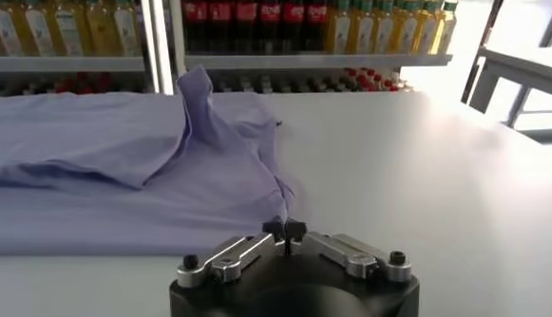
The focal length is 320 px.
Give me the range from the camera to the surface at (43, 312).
16.9cm or so.

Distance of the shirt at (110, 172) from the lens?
I'd estimate 27.7cm.

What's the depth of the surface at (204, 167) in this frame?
The surface at (204, 167) sits about 29.4cm away.

